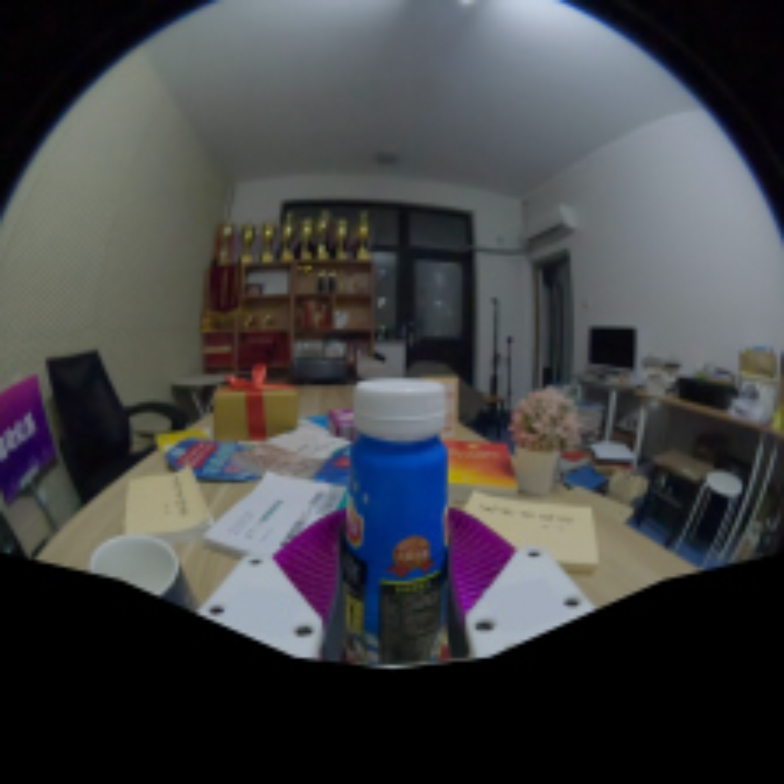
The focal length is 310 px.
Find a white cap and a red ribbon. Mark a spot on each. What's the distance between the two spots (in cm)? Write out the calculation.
White cap: at (400, 411), depth ≈ 9.4 cm
Red ribbon: at (257, 407), depth ≈ 64.5 cm
Difference in the image plane ≈ 31.4 cm
Depth difference = 64.5 - 9.4 = 55.1 cm
Total distance = √(difference in the image plane² + depth difference²) = √(31.4² + 55.1²) = 63.4 cm
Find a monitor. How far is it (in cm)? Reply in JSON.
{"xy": [614, 351], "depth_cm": 209.5}
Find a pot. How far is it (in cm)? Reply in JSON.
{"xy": [537, 470], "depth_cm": 43.1}
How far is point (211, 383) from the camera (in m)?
2.248
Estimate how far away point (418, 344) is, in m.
3.596
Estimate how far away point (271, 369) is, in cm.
305.8
